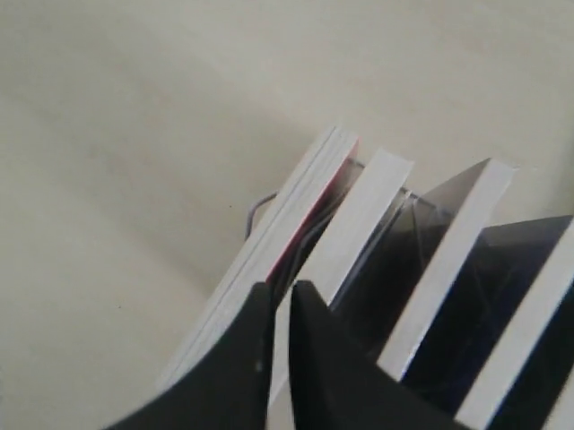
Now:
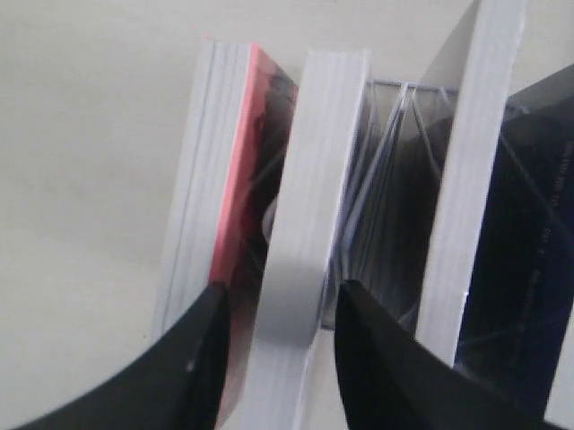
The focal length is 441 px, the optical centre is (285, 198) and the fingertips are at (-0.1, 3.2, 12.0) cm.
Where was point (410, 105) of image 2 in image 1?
[409, 208]
